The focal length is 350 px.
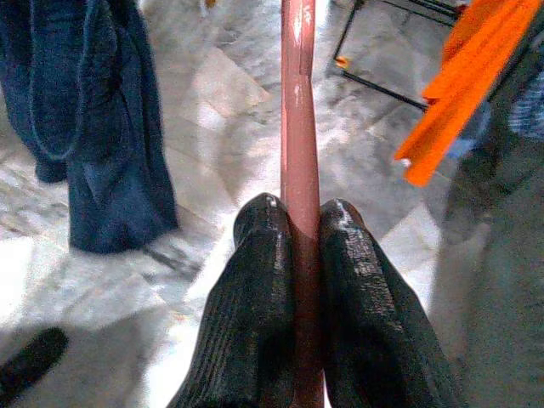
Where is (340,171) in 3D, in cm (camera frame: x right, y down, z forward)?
(19.4, -8.7, 101.6)

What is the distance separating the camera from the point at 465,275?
2.965ft

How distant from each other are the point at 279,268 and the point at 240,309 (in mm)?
11

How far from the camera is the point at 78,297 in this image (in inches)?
29.51

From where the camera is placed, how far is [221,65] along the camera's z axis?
1174 millimetres

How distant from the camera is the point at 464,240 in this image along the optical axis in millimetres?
956

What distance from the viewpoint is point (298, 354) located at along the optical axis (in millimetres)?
72

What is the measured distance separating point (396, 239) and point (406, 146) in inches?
9.90

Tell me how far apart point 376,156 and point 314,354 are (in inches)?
41.61

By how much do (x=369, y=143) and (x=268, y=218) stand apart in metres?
1.076

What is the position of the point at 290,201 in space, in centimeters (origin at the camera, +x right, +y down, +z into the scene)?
(0.4, 0.0, 8.9)

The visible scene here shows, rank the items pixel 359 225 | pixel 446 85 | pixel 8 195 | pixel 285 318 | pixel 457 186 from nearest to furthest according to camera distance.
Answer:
pixel 285 318 < pixel 359 225 < pixel 446 85 < pixel 8 195 < pixel 457 186

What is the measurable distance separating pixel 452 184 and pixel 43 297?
3.699ft

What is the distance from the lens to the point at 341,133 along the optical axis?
3.593 feet

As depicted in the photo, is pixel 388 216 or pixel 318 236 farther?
pixel 388 216

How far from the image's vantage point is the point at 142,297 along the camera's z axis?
76.7 cm

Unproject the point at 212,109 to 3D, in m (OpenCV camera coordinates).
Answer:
(-0.192, -0.284, 1.064)

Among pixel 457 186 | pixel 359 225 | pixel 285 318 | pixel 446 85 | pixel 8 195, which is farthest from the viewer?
pixel 457 186

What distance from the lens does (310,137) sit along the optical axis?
4.04 inches

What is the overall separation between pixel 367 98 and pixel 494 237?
610 millimetres

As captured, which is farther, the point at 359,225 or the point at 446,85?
the point at 446,85

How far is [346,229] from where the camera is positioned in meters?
0.076

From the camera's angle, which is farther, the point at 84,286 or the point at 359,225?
the point at 84,286
